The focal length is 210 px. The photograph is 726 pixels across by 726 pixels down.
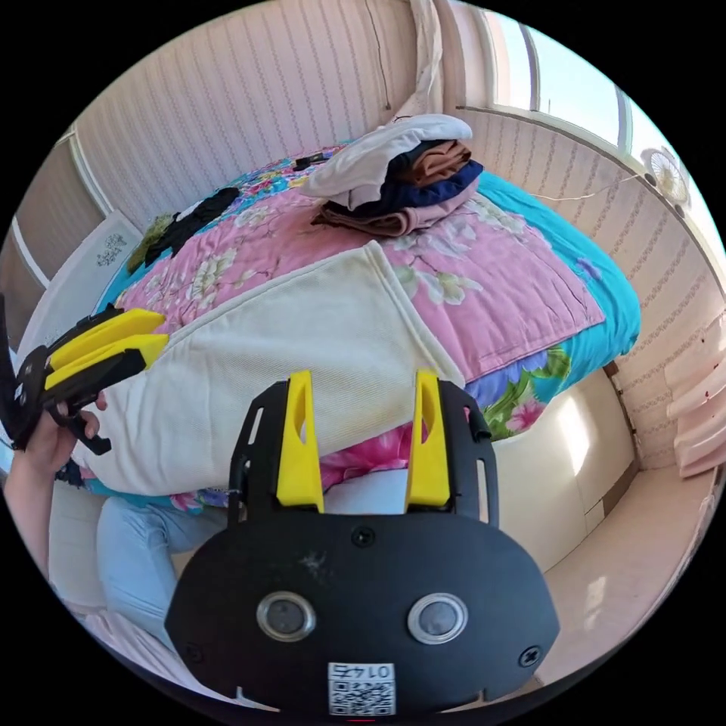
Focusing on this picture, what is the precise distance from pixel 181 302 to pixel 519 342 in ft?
3.02

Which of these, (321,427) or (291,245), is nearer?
(321,427)

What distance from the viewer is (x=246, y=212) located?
0.71m

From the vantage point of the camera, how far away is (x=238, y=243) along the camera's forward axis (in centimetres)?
59.8

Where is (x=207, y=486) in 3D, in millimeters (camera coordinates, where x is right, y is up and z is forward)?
(-283, -209, 282)

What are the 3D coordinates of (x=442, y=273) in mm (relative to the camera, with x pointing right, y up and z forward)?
(160, 199, 391)

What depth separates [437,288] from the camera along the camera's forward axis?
0.38 metres

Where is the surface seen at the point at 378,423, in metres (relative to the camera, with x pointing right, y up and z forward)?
(0.018, -0.071, 0.280)

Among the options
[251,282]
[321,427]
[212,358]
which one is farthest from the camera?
[251,282]

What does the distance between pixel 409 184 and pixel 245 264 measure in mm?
491

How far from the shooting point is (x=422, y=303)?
0.37m

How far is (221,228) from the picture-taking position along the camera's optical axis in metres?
0.71

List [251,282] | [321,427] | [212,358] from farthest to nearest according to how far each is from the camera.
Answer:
[251,282] → [212,358] → [321,427]

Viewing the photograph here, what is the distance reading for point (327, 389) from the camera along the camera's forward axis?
0.979 feet

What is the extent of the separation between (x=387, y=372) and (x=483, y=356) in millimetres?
165

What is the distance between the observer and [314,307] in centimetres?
35.6

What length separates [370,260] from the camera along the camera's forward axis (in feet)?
1.18

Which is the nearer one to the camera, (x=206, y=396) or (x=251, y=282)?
(x=206, y=396)

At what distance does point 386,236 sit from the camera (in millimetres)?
472

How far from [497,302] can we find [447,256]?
16.0 cm

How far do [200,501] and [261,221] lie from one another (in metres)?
0.94

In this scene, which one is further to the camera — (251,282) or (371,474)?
(251,282)

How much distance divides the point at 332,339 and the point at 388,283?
0.468ft
